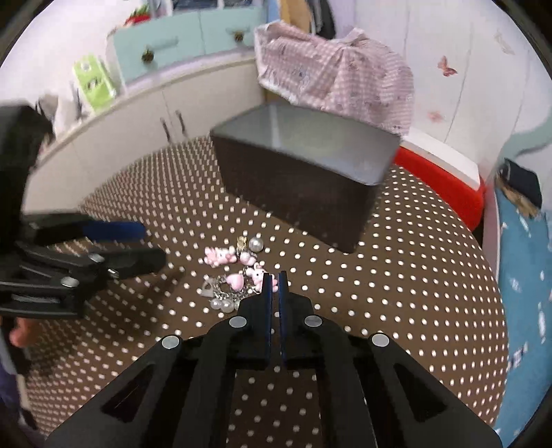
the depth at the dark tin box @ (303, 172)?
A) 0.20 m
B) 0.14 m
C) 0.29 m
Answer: B)
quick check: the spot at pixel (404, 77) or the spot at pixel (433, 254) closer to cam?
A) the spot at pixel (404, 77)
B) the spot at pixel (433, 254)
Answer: B)
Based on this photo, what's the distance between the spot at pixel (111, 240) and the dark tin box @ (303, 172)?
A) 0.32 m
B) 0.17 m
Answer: B)
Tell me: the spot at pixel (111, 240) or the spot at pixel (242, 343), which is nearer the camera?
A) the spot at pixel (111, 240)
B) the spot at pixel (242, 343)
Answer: B)
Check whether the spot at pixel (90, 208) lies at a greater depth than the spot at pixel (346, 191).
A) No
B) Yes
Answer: B)
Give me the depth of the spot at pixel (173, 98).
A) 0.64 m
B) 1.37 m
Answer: A)
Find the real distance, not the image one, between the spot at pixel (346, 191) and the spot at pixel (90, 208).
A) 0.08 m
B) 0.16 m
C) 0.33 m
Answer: C)
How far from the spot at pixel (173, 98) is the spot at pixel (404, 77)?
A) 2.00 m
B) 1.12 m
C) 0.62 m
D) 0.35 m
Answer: B)
